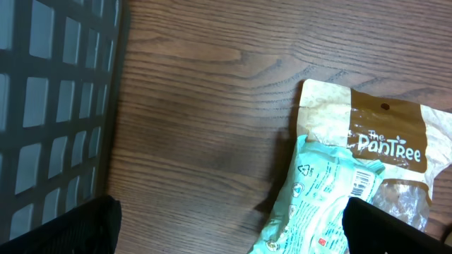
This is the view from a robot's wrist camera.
Is it a move to the right to line the TCP up with the PanTree pouch at pixel (x=393, y=130)? Write 1 for yes and 0 for no. -> 1
Am I to the right of the teal packet, meaning I should slide left? Write 1 for yes and 0 for no. -> 0
How far forward until the jaws are level with the PanTree pouch at pixel (x=393, y=130) (centimeters)? -> The PanTree pouch at pixel (x=393, y=130): 10.4 centimeters.
